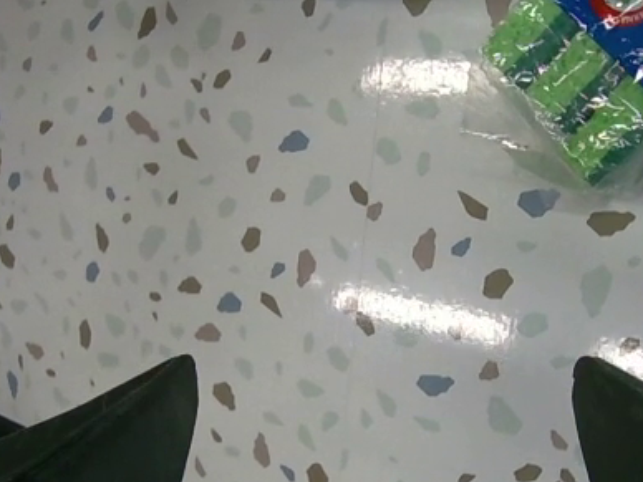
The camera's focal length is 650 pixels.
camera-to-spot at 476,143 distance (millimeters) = 297
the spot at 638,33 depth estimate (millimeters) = 192
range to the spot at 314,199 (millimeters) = 349
